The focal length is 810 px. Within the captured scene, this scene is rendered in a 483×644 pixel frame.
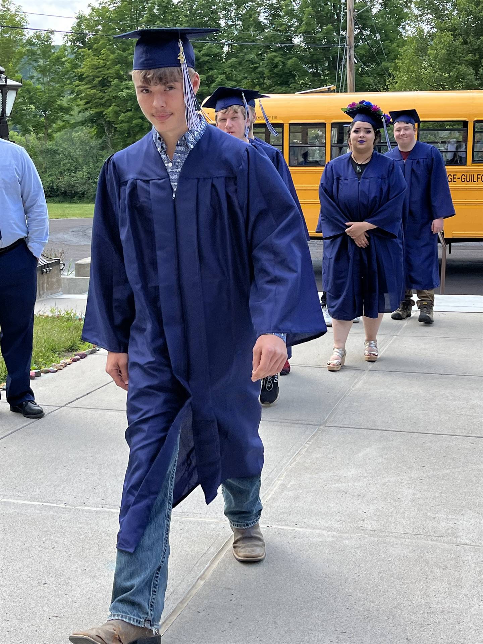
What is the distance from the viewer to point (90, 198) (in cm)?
3791

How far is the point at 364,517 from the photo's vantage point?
3537mm

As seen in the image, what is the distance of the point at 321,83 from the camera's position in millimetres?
38156

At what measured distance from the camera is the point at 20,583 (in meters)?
2.97

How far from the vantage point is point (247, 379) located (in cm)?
274

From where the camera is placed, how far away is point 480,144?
44.4 feet

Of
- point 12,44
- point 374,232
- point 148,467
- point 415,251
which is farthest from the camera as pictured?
point 12,44

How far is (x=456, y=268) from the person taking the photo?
14156 millimetres

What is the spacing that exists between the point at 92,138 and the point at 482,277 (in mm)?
33434

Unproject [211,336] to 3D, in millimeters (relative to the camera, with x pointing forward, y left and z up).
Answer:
(2629, 97, -49)

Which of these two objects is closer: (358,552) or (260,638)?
(260,638)

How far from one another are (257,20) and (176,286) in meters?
40.1

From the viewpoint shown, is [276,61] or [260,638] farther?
[276,61]

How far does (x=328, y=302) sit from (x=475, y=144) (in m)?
8.21

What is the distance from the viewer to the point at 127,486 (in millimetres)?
2479

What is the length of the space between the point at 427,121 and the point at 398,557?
37.9ft

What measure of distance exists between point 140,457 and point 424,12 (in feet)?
79.8

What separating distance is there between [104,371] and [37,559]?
318cm

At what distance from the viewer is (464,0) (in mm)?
22203

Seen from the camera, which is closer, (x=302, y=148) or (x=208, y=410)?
(x=208, y=410)

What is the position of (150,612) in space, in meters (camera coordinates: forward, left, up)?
(2.40, 0.27, -0.86)

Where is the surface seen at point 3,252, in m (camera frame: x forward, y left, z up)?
(4.96, 1.46, 0.43)

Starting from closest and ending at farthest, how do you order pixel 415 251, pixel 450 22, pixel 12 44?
pixel 415 251 < pixel 450 22 < pixel 12 44
